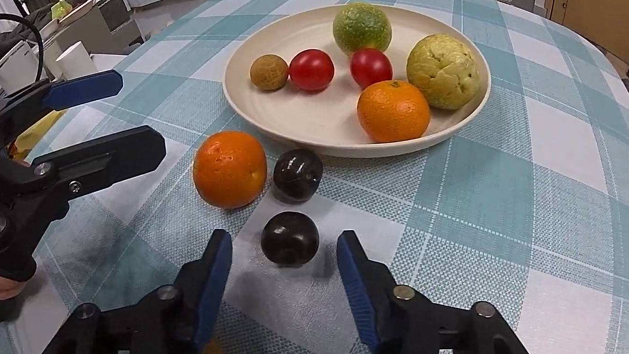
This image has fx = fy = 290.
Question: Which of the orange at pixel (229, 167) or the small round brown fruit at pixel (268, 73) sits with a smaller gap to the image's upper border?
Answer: The small round brown fruit

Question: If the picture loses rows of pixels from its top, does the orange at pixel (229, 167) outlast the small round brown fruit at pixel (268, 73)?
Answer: Yes

